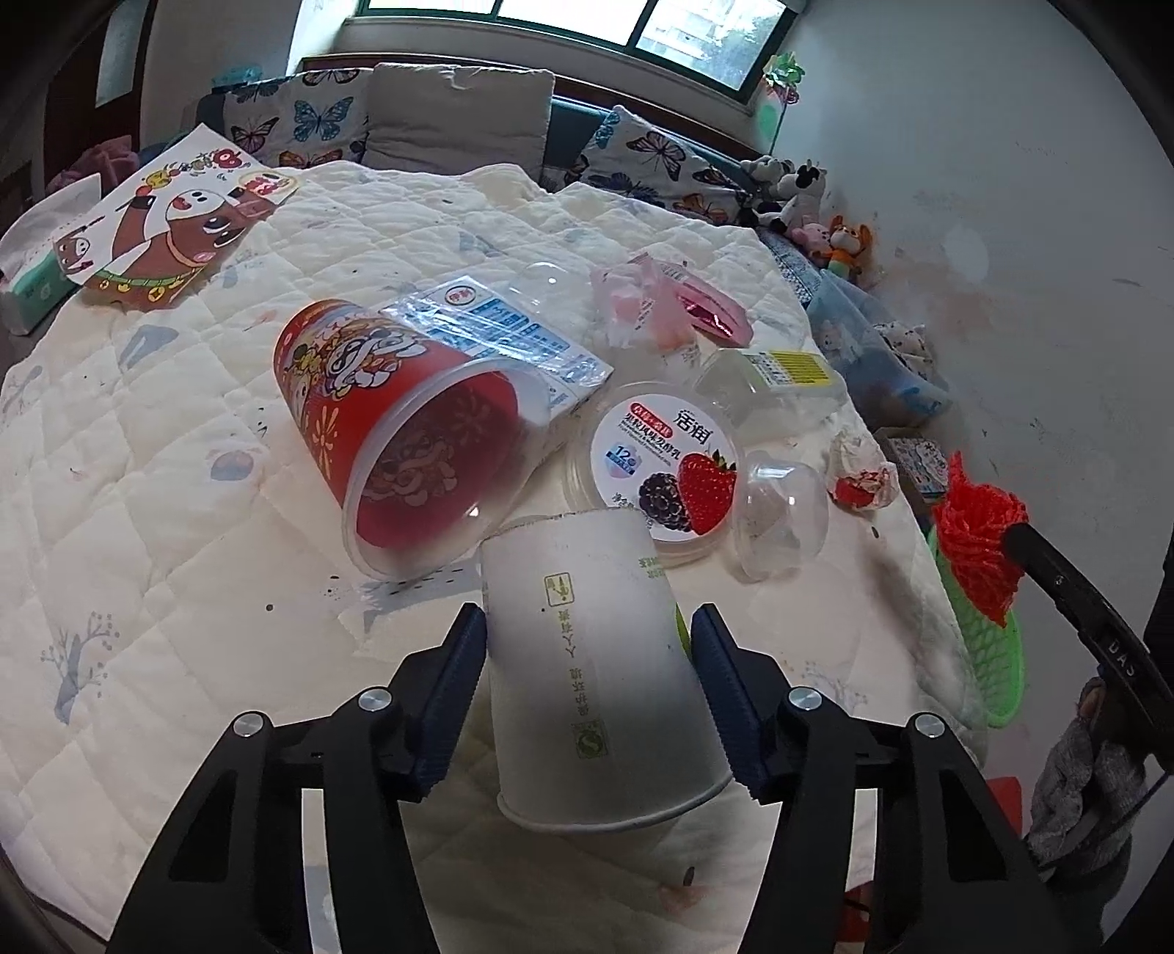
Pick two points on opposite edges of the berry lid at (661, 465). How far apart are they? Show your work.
Actual size ~ 8.3 cm
Edge pixels: (586, 417), (731, 510)
Size in the image = sqrt((731 - 586)**2 + (510 - 417)**2) = 172 px
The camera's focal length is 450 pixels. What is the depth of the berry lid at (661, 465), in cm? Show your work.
Depth = focal length * actual size / size in the image = 450 * 8.3 / 172 = 21.7 cm
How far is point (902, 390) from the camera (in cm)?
84.5
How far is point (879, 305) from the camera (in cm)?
107.3
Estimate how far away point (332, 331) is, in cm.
14.8
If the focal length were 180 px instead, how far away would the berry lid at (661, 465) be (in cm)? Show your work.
Depth = focal length * actual size / size in the image = 180 * 8.3 / 172 = 8.7 cm
